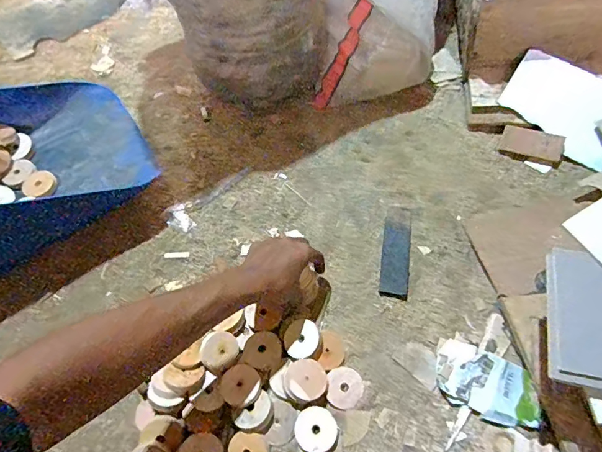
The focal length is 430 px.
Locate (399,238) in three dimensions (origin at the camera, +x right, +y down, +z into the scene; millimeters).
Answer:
(150, 19, 650)

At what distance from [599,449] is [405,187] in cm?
42.1

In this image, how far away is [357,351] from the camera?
58.5cm

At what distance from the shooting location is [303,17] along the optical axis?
65.6 cm

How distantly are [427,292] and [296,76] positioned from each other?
1.422 feet

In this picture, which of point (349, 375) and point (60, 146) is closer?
point (349, 375)

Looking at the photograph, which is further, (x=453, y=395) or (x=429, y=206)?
(x=429, y=206)

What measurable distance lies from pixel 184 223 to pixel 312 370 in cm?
32.1

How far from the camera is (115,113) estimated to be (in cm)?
77.8

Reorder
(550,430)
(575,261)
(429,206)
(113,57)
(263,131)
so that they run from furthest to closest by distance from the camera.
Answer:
(113,57), (263,131), (429,206), (550,430), (575,261)

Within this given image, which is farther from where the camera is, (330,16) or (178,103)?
(178,103)

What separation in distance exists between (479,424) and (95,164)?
27.80 inches

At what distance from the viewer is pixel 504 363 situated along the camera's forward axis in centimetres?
55.0

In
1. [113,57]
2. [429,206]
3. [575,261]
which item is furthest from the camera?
[113,57]

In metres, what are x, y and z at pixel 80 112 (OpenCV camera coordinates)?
(-0.400, -0.205, 0.772)

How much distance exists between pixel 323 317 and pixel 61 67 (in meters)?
0.74

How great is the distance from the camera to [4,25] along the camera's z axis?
906 mm

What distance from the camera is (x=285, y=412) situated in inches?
21.43

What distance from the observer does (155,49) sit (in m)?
0.89

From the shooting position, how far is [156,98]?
32.52 inches

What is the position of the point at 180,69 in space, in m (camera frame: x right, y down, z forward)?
(-0.244, -0.317, 0.864)

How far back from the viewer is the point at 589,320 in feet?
1.47

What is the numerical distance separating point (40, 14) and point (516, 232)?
3.423 ft
